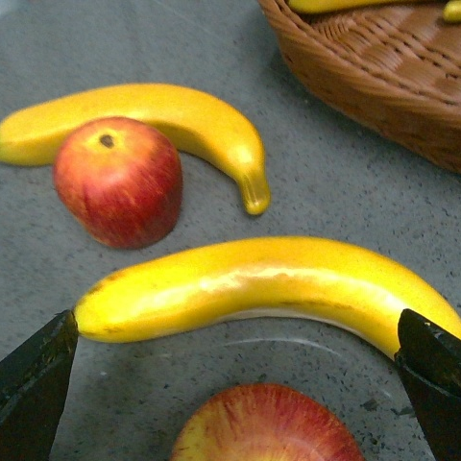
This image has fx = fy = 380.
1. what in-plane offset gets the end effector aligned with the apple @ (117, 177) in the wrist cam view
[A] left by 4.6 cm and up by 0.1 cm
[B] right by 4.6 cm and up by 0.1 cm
A
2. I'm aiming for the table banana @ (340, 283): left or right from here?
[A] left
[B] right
B
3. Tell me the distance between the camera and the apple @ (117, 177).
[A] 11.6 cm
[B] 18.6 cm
B
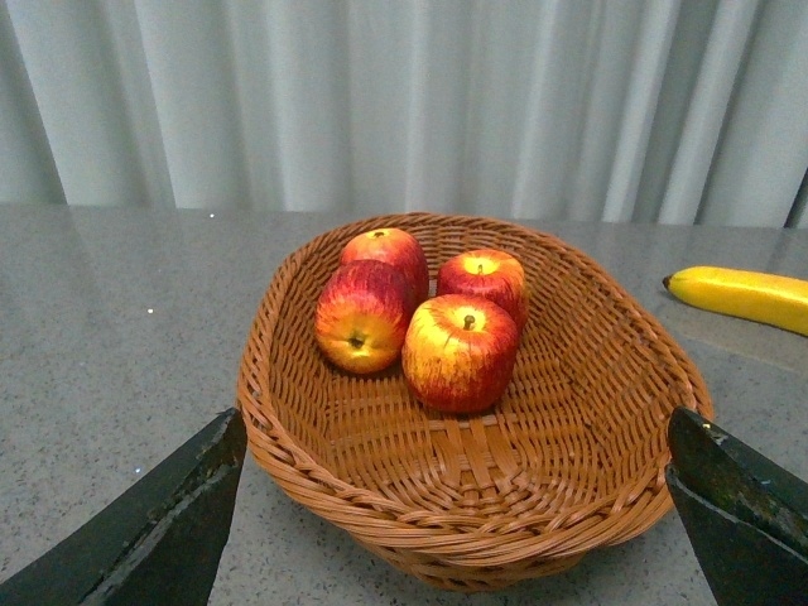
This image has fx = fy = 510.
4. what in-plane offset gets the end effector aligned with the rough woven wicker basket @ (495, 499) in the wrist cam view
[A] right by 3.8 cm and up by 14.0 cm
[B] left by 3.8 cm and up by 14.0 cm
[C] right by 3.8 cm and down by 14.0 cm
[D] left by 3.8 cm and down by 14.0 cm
C
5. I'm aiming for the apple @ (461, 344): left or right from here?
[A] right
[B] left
A
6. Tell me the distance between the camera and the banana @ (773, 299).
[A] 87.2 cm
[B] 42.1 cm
B
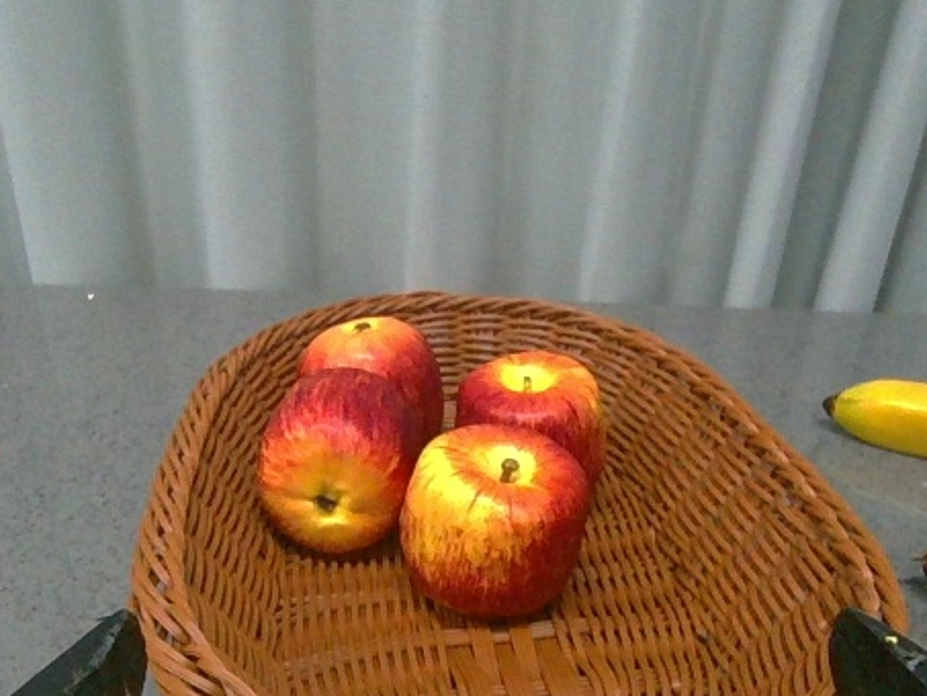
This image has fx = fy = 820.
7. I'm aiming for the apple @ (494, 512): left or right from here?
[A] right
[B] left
A
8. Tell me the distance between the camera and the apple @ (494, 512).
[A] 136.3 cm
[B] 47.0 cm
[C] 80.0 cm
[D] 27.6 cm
D
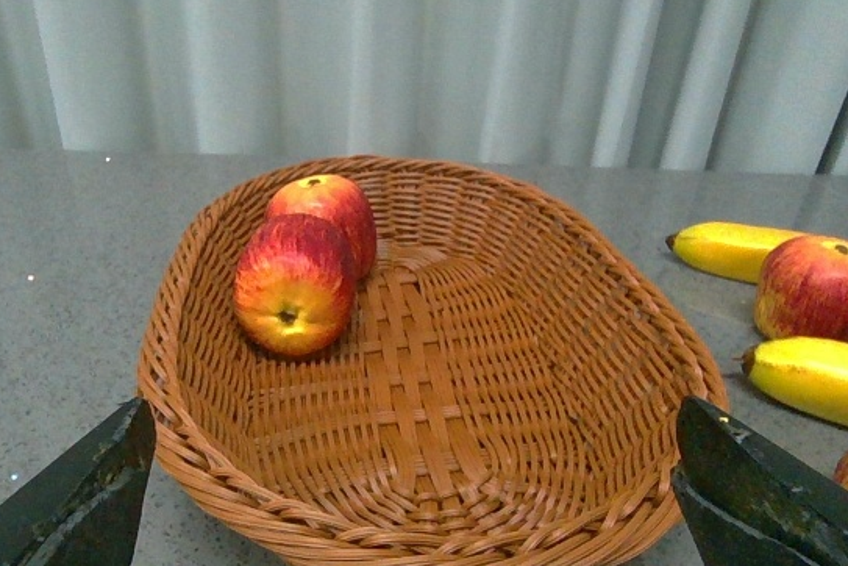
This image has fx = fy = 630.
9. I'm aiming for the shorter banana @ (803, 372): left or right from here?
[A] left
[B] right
B
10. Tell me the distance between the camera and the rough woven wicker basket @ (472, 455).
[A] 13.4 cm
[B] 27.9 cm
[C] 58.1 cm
B
